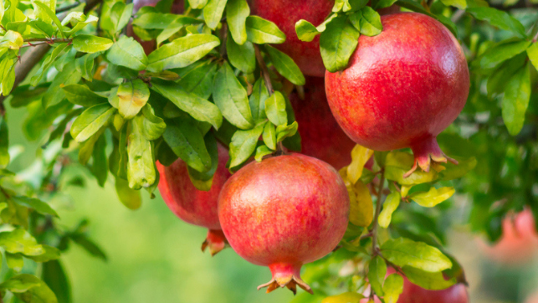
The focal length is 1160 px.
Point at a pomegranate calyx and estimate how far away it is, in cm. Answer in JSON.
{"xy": [285, 279], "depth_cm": 71.0}
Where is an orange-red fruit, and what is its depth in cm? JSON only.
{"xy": [401, 86], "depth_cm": 69.3}
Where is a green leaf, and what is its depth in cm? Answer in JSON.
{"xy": [516, 100], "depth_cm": 80.2}
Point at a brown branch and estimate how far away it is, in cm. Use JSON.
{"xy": [35, 53], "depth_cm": 76.5}
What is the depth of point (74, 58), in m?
0.738
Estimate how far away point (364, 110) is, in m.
0.702
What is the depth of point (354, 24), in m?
0.714
